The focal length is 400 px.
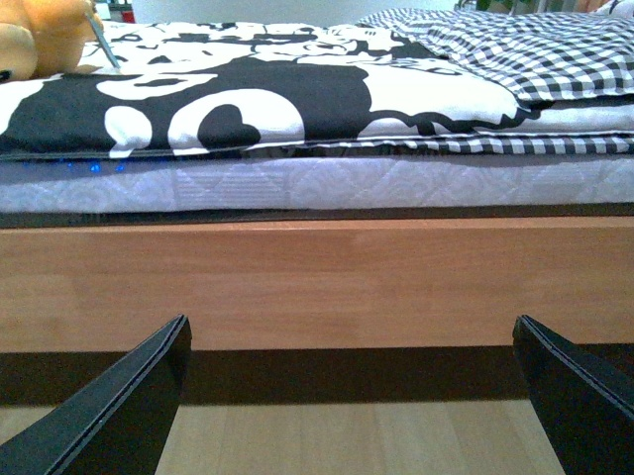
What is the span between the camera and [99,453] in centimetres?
6.3

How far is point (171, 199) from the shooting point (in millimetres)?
355

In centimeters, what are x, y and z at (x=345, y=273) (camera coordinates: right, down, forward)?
(2.6, 3.0, 37.5)

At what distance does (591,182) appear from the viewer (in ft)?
1.219

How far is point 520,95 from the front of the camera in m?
0.360

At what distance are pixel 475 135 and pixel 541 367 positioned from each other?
0.306m

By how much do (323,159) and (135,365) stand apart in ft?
0.926

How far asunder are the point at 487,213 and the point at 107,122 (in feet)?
1.162

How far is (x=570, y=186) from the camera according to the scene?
0.373m

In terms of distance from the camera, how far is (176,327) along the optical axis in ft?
0.302

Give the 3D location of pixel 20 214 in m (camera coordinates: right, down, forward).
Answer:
(-0.275, -0.026, 0.361)

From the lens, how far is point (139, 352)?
8.2cm

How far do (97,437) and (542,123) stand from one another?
0.399 m

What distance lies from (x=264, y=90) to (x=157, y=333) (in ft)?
1.006

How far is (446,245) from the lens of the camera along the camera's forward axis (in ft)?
1.188

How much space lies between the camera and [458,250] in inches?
14.38

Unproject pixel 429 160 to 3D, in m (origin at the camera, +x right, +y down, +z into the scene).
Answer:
(0.100, -0.073, 0.351)

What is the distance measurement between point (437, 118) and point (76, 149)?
12.14 inches
